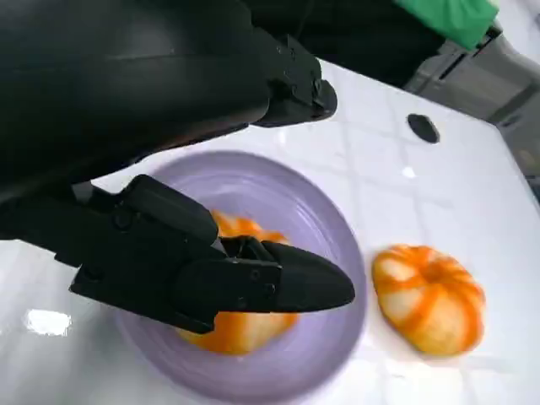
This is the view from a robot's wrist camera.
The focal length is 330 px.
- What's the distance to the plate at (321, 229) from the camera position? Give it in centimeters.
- 30.2 cm
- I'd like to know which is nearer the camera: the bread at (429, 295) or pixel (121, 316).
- pixel (121, 316)
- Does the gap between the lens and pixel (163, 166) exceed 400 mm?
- no
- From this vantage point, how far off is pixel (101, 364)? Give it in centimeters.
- 20.0 cm
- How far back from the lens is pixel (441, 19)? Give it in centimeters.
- 57.7 cm
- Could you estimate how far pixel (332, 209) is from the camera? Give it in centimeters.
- 30.3 cm
